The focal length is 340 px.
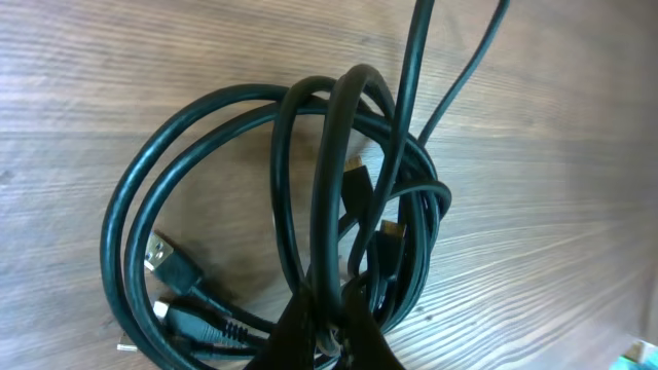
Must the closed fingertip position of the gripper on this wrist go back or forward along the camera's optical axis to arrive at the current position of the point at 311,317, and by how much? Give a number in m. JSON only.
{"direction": "back", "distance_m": 0.018}

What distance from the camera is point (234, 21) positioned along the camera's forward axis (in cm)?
15.3

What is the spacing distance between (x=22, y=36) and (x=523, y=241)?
0.393 m

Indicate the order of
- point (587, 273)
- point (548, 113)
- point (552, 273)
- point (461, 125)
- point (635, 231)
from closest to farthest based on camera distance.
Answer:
1. point (461, 125)
2. point (548, 113)
3. point (552, 273)
4. point (587, 273)
5. point (635, 231)

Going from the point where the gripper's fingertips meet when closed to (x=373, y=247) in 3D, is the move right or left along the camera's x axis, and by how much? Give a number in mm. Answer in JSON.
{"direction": "right", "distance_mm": 20}

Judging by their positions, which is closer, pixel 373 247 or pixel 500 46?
pixel 373 247

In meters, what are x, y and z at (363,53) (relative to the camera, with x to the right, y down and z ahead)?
(0.020, -0.077, 0.194)

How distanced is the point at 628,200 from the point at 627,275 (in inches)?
6.00

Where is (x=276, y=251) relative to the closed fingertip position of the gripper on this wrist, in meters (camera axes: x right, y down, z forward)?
(-0.029, 0.002, 0.089)

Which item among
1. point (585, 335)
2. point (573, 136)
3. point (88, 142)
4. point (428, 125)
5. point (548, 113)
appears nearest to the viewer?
point (88, 142)

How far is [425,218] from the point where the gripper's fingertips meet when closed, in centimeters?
7.5

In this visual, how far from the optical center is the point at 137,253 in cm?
10.6

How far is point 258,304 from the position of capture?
18.5cm

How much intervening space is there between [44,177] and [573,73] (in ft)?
1.399

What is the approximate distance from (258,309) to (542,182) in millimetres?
308

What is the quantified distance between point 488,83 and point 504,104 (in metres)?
0.029

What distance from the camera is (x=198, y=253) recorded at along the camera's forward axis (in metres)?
0.162

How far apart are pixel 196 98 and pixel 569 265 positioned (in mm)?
467

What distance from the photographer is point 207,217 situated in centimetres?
16.1

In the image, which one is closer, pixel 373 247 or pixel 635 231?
pixel 373 247

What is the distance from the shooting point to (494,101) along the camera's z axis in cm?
27.0

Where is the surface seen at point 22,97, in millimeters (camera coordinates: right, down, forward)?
(-110, -32, 118)

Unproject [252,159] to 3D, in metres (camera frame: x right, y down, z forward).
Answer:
(-0.039, -0.013, 0.169)

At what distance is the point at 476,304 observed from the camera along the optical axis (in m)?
0.310

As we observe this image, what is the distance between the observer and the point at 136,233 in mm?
104

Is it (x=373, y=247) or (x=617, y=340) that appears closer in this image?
(x=373, y=247)

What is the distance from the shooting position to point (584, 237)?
425 mm
